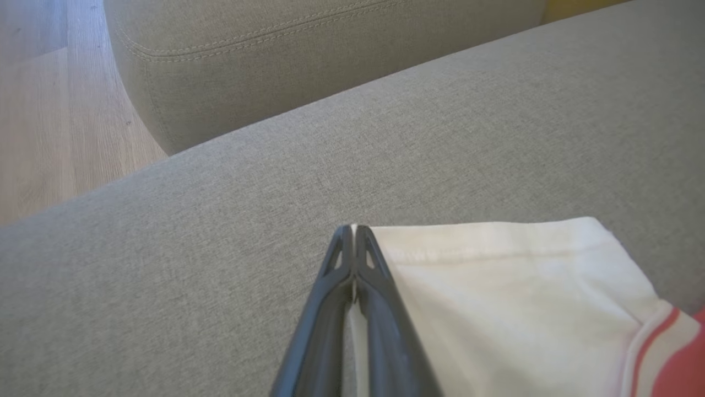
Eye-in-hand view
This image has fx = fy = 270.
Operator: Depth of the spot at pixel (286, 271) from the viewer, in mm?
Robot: I'd estimate 123 mm.
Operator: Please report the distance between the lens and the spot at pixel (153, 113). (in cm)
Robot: It's 26.1 cm away.
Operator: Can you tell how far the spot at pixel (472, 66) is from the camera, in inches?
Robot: I'd estimate 7.3 in.
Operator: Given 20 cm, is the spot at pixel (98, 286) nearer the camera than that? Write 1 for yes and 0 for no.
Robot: 1
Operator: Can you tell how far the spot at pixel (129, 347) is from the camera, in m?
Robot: Approximately 0.111 m.
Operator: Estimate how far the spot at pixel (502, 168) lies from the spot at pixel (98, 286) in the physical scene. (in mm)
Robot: It comes to 210 mm.
